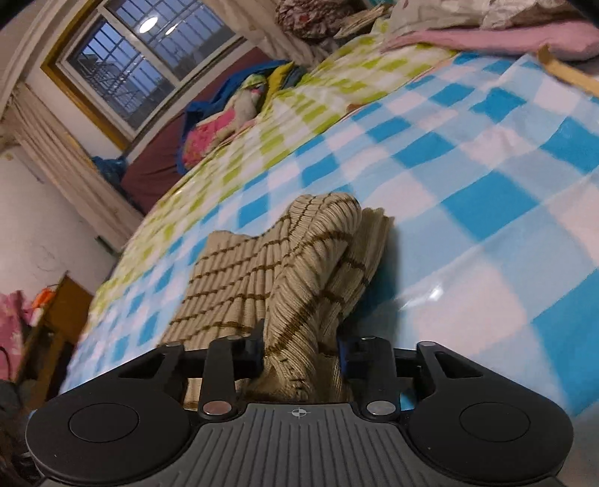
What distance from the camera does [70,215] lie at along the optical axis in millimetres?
1872

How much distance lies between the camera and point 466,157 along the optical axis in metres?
0.193

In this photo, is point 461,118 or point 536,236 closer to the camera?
point 536,236

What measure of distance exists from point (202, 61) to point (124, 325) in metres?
2.058

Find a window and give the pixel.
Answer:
(150,56)

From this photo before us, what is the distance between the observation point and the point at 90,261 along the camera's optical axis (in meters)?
1.932

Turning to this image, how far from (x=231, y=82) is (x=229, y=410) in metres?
1.967

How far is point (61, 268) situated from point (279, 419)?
8.130 feet

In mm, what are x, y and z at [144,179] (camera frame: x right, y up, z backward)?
(-1279, 652, -1965)

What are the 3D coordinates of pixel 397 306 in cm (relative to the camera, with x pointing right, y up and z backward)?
(5.5, -2.7, -15.1)

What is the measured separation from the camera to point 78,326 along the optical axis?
116.7cm

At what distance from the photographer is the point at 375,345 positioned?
0.289 ft

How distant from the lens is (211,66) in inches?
64.37

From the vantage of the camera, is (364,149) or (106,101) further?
(106,101)

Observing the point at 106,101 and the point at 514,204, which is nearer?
the point at 514,204

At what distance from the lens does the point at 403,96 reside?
363 mm

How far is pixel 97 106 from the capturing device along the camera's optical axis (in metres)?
1.725

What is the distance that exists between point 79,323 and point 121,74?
81.15 inches
